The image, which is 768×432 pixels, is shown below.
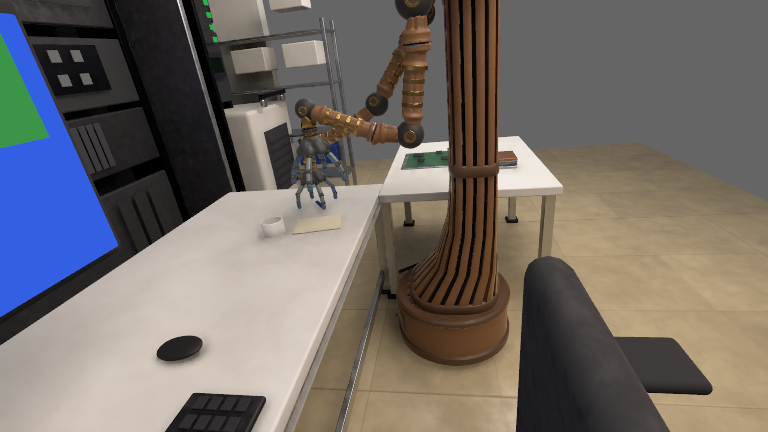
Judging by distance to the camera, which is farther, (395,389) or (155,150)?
(155,150)

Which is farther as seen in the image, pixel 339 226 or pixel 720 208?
pixel 720 208

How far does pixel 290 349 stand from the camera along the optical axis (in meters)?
0.987

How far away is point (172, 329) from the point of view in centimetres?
112.2

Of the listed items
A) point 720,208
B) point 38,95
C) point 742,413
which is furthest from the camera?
point 720,208

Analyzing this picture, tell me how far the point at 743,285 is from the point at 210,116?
139.86 inches

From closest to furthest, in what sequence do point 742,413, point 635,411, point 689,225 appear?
1. point 635,411
2. point 742,413
3. point 689,225

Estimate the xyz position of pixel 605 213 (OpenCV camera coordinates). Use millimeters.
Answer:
(1906, -22, 3142)

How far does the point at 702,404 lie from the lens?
1491 millimetres

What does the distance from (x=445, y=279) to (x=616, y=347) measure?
124.9 centimetres

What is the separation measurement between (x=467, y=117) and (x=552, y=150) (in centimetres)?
419.4

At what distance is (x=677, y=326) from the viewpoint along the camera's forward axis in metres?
1.888

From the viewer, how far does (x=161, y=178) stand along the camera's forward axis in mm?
2644

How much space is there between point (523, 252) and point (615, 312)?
770 mm

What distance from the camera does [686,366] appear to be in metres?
0.724

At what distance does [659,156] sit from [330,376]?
4.603 m

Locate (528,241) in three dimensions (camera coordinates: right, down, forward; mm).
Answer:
(1127, 199, 2847)

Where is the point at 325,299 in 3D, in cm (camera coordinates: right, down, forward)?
(-18.9, 27.0, 117.9)

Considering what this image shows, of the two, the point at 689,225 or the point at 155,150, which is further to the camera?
the point at 689,225

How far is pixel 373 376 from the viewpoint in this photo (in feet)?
5.917

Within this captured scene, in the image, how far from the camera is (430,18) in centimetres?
162.9

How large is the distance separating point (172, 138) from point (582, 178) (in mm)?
3936

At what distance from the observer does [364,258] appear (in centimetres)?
288.0
